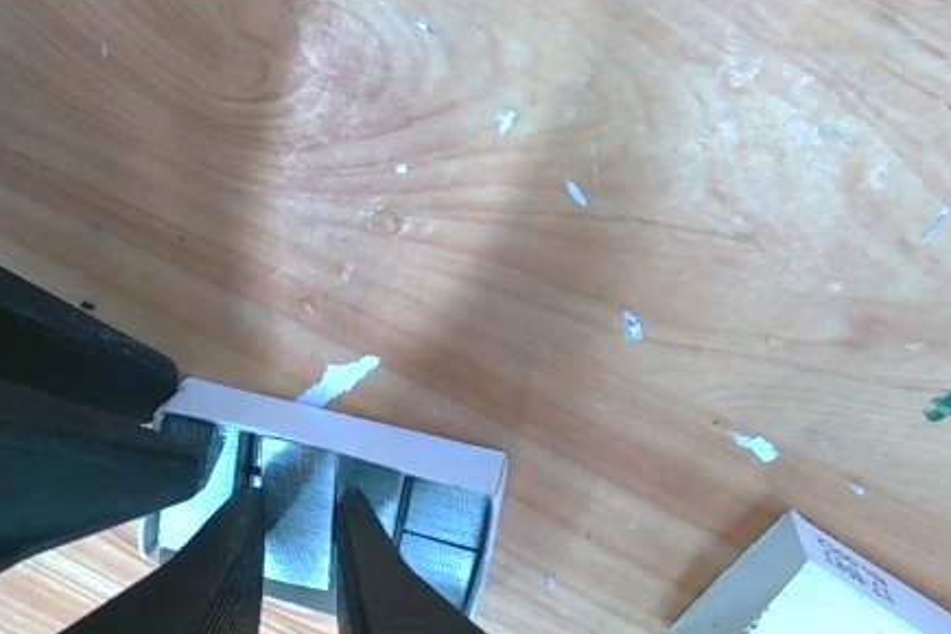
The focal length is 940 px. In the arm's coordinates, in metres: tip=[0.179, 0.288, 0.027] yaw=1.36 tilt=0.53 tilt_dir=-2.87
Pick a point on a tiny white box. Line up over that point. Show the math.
Tiny white box: at (805, 608)
Where the gripper would land: (303, 501)
Error right in the image ≈ 0.074 m
Error up in the image ≈ -0.004 m
Image right, in the arm's axes = (cos(yaw), sin(yaw)) = (cos(1.36), sin(1.36)) = (0.209, 0.978)
Image up, in the arm's axes = (-sin(yaw), cos(yaw)) = (-0.978, 0.209)
Move = error right * image right + error up * image up = 0.074 * (0.209, 0.978) + (-0.004) * (-0.978, 0.209) = (0.019, 0.072) m
Target = tip + move = (0.179, 0.288) + (0.019, 0.072) = (0.198, 0.360) m
Length of the move = sqrt(0.019^2 + 0.072^2) = 0.074 m
Lined up before the move (within 0.02 m)? 0.074 >= 0.02, so no
